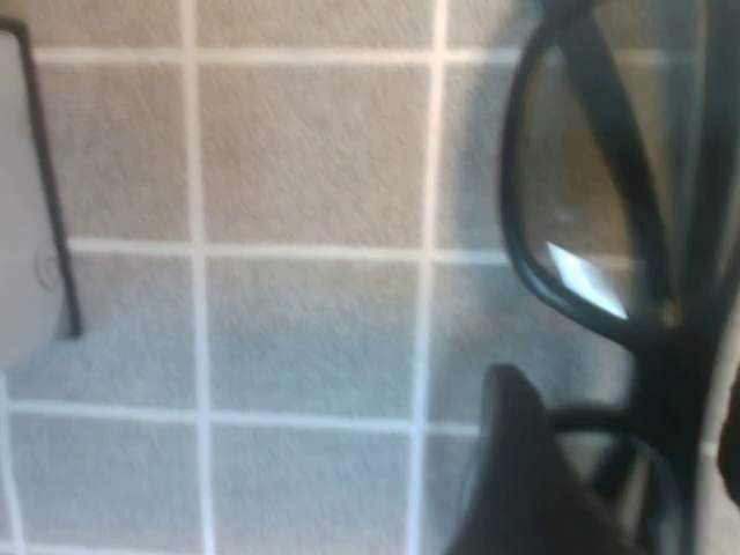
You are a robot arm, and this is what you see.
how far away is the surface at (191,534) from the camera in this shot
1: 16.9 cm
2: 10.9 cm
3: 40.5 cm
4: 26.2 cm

1

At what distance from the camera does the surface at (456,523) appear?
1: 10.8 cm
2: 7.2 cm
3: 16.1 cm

3

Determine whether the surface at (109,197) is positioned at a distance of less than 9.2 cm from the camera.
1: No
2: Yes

1

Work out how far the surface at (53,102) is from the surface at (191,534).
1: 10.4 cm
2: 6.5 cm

1

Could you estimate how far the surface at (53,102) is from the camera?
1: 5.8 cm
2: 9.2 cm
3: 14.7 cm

3

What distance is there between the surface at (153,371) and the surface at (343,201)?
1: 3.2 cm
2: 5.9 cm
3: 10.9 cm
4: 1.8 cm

2

